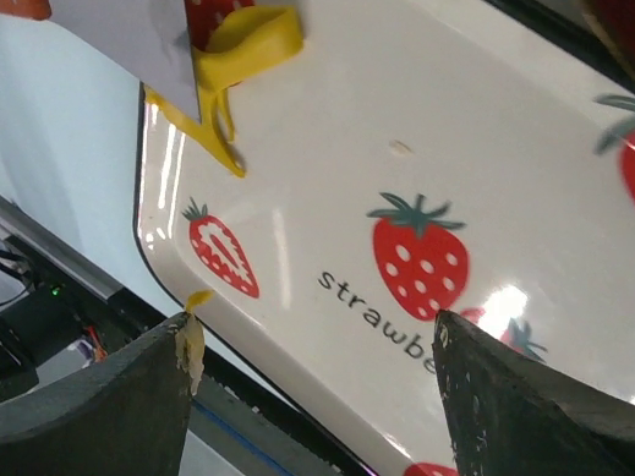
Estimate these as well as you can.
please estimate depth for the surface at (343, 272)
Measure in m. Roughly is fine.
0.26
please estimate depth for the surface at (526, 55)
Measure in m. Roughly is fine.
0.16
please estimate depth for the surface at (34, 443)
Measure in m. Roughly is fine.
0.06
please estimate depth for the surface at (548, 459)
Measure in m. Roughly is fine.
0.07
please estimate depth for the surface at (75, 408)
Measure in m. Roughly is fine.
0.08
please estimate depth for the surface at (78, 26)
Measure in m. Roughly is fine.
0.28
